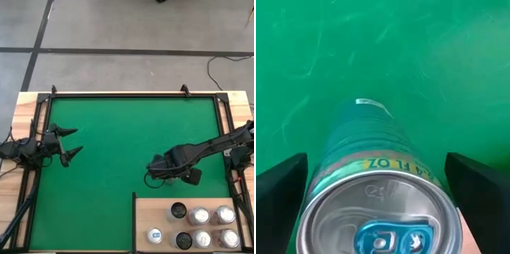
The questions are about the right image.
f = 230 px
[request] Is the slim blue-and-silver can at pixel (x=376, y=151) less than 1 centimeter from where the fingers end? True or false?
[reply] false
